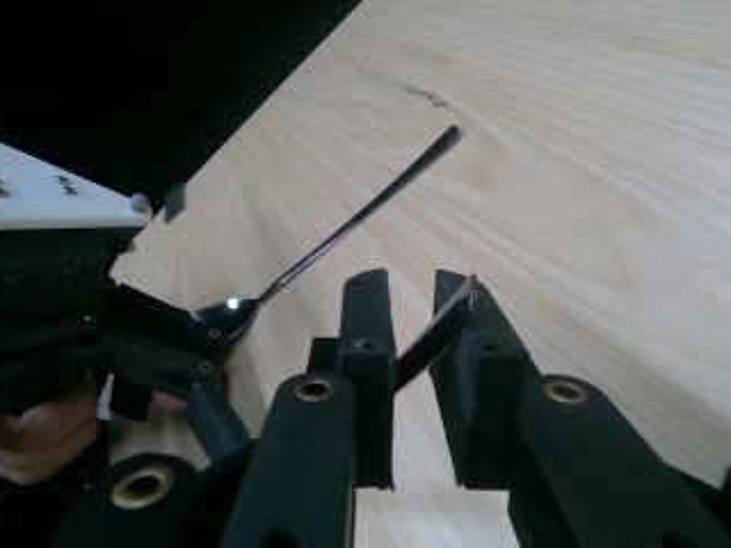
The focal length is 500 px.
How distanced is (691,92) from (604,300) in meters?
0.085

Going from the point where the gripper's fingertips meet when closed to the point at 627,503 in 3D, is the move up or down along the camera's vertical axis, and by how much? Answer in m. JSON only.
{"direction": "down", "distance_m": 0.017}

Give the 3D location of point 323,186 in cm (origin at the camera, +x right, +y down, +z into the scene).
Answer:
(-2.4, -5.1, 28.7)

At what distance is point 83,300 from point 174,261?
6.05 inches

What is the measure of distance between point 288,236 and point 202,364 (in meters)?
0.090

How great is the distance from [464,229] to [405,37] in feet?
0.601

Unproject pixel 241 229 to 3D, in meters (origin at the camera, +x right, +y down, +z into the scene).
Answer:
(-0.080, -0.029, 0.319)

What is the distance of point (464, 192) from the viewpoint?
214mm

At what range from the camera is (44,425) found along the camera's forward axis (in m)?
0.211

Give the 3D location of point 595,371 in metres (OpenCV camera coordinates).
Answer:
(0.066, 0.028, 0.143)

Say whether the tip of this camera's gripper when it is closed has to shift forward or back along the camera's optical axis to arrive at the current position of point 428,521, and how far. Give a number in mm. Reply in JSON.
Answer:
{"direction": "forward", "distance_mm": 36}

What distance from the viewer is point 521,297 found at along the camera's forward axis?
170 mm

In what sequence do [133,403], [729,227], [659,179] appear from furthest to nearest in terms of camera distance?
[133,403] > [659,179] > [729,227]

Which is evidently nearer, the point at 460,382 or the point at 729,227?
the point at 460,382

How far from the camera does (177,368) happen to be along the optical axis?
21.3cm

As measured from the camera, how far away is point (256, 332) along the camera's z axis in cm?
25.0

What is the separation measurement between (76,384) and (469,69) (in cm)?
24.6

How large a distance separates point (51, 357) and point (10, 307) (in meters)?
0.025

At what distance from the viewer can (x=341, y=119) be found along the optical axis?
0.316 meters

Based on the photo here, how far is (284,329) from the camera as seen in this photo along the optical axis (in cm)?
23.8

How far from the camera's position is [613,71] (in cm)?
19.9

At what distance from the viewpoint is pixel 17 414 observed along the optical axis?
20.8 cm

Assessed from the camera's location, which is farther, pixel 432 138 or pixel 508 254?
pixel 432 138

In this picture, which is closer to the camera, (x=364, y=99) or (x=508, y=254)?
(x=508, y=254)

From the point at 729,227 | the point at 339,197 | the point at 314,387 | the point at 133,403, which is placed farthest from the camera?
the point at 339,197

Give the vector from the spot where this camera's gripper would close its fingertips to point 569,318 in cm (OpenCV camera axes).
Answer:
(5.6, 0.7, 4.4)

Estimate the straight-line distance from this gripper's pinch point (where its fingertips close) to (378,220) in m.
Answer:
0.131
